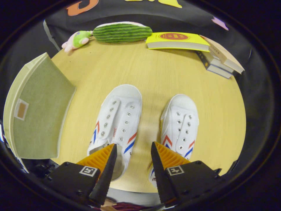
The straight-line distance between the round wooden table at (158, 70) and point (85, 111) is 263 mm.
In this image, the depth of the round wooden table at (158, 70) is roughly 284 mm.
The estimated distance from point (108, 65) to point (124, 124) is 244 mm.
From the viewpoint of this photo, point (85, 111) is 216 mm away.
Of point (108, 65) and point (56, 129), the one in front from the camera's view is point (56, 129).
